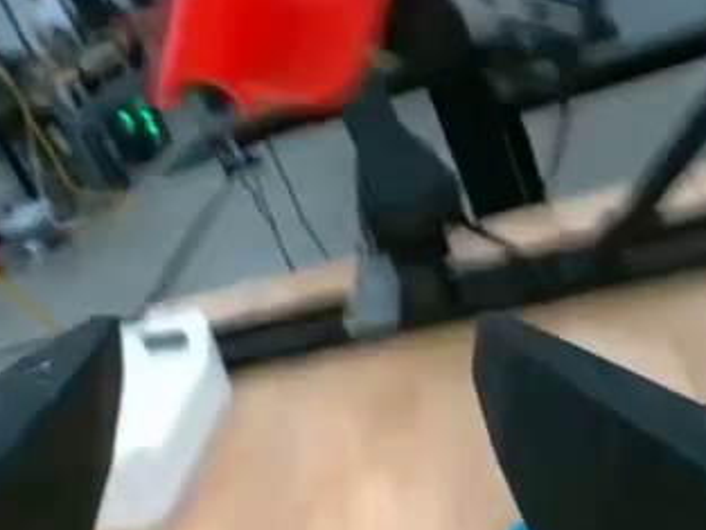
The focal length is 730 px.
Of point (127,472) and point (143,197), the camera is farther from point (143,197).
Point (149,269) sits 3.23 m from the camera.
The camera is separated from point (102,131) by 4.48 m.
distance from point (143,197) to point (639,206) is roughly 3.89 m
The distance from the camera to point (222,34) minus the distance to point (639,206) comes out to -0.45 m.
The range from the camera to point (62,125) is 4.30 m.
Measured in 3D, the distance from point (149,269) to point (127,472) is 2.78 m.
